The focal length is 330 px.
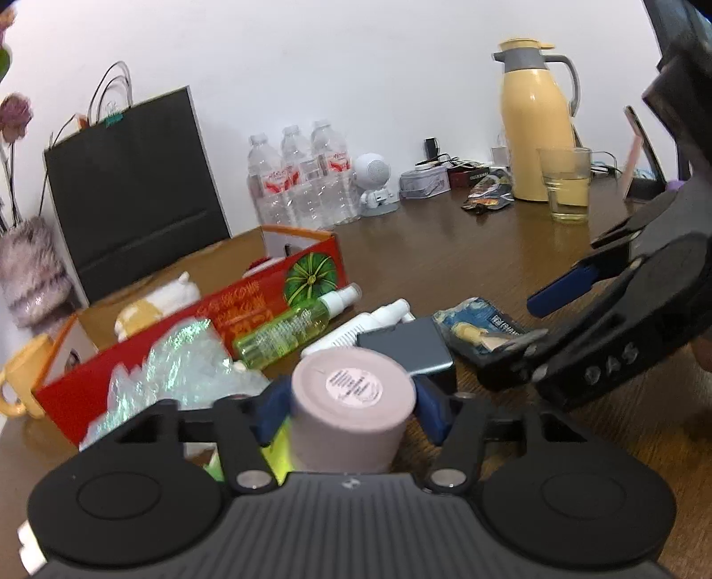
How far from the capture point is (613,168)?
2.100 feet

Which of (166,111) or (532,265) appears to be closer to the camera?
(532,265)

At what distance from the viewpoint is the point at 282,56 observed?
527 millimetres

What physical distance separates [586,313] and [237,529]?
0.421 ft

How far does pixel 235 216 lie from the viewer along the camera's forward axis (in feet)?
1.937

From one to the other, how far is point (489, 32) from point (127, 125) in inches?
43.47

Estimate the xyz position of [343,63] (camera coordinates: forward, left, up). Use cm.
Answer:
(59.6, 2.0, 52.0)

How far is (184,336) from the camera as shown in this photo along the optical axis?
0.699ft

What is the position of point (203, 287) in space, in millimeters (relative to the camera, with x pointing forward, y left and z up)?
(455, 220, 19)

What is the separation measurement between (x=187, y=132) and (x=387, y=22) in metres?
0.592

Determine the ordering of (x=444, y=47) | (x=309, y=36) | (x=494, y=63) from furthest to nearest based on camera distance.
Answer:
(x=494, y=63) > (x=444, y=47) > (x=309, y=36)

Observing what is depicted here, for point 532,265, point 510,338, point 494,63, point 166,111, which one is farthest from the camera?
point 494,63

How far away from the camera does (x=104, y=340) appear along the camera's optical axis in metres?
0.382

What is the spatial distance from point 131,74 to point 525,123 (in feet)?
2.290

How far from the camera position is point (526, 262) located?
0.324 m

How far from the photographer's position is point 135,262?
0.408m

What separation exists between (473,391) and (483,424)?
0.377ft

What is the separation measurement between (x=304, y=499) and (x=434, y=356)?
14.0 centimetres

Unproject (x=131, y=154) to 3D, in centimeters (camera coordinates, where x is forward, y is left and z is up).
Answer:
(36.2, 31.5, 20.7)

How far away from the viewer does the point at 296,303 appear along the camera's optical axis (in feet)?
0.992

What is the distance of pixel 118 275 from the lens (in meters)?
0.398

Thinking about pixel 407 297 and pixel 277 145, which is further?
pixel 277 145

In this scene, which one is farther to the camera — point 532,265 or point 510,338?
point 532,265
